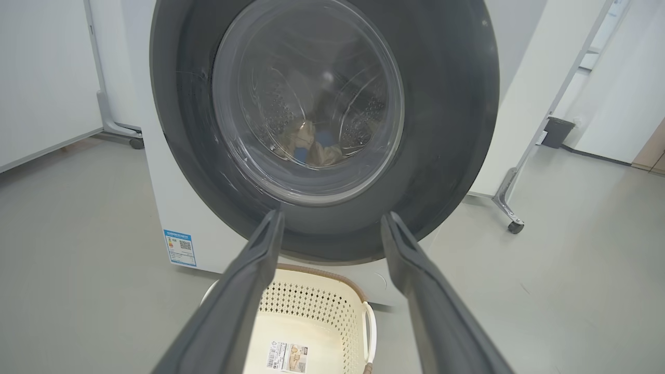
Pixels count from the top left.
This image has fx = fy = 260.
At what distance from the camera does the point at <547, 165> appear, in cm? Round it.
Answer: roughly 213cm
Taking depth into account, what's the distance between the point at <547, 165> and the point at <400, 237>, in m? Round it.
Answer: roughly 2.74m
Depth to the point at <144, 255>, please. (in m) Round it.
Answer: roughly 0.66m
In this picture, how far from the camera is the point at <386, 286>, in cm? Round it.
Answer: roughly 58cm
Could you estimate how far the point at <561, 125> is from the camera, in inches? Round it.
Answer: roughly 112in
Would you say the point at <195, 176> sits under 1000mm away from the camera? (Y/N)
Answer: Y
